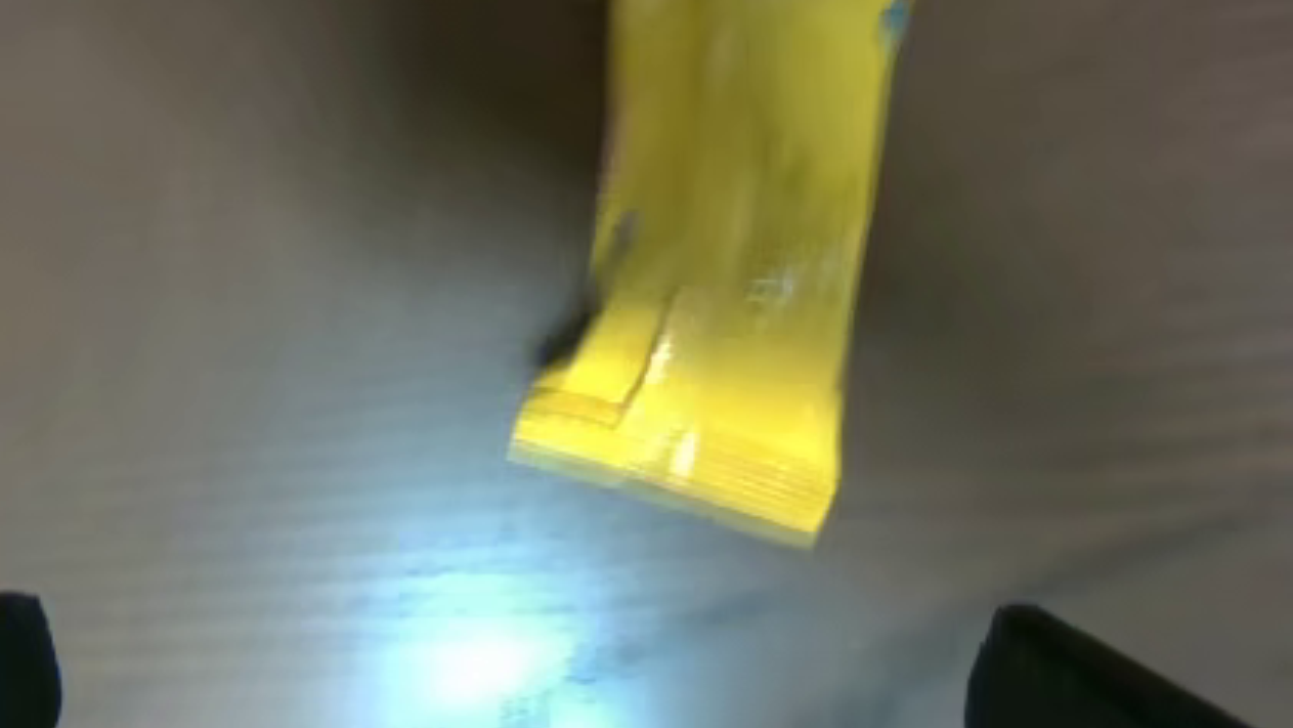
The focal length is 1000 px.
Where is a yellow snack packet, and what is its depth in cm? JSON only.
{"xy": [686, 410], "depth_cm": 18.8}
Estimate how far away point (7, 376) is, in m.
0.23
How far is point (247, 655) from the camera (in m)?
0.23
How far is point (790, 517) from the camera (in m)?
0.20
